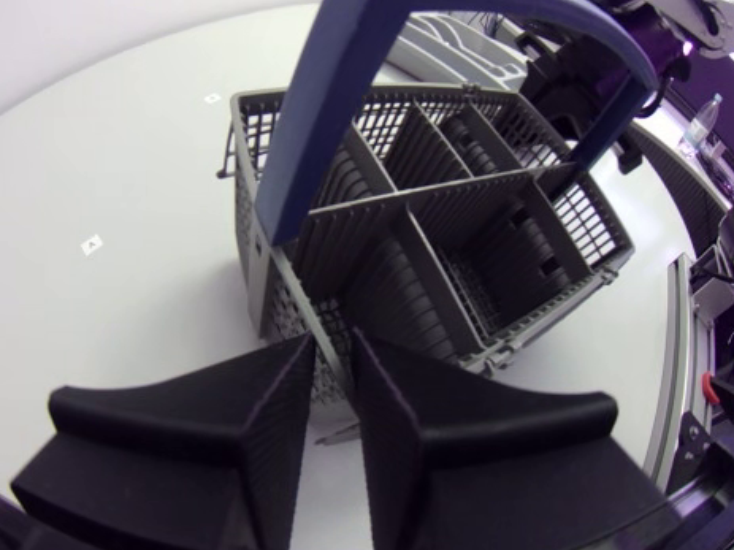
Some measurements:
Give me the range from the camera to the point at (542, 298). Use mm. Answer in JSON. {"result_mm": 237}
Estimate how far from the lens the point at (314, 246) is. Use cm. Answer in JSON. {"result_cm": 17.1}
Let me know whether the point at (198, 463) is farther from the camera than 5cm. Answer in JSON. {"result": false}
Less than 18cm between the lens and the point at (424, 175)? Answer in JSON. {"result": false}
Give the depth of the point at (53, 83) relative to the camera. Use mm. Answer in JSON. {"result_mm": 338}
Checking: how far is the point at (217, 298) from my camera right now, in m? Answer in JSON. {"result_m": 0.237}
